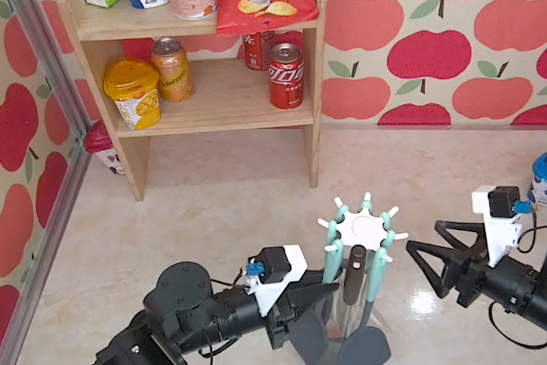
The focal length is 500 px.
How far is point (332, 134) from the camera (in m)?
1.231
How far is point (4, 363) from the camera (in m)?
0.923
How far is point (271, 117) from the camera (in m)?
0.967
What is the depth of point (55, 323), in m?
0.926
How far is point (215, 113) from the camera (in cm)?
97.3
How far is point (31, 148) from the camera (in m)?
1.042
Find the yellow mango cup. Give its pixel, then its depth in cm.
(137, 103), 87.9 cm
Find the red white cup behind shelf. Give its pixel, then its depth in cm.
(98, 141), 107.0 cm
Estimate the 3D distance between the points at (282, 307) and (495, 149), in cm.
81.5
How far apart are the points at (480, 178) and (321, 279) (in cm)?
65.2
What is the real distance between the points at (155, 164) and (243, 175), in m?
0.214
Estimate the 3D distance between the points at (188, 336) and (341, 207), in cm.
22.2
